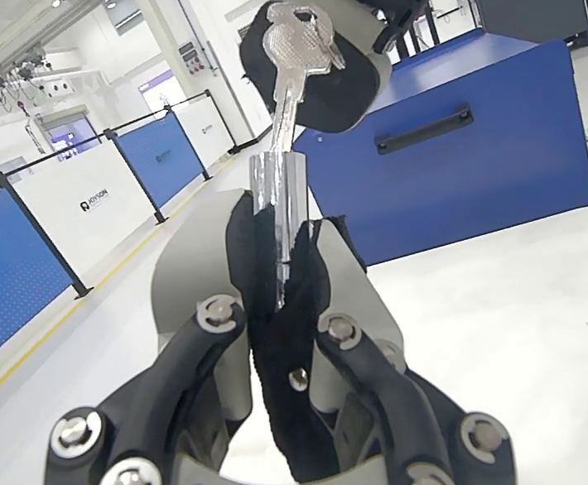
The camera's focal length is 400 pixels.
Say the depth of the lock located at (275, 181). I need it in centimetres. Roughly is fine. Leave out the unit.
12
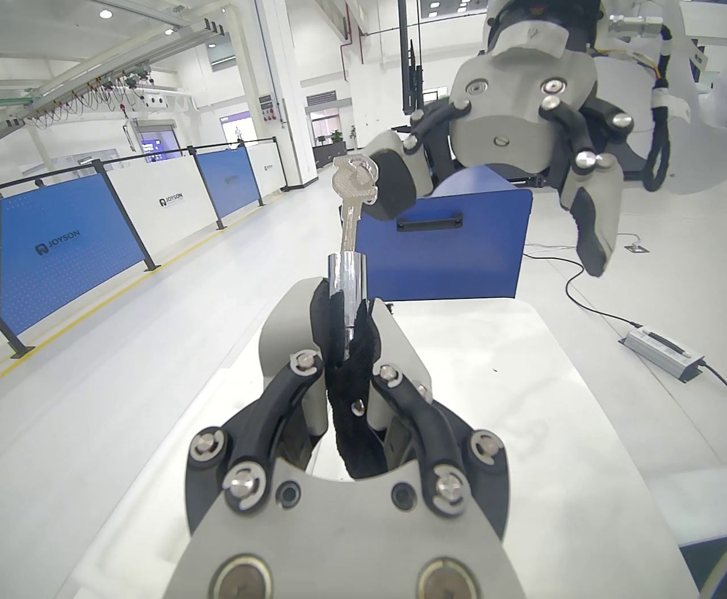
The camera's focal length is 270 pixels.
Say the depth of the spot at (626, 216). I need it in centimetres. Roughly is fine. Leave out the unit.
233
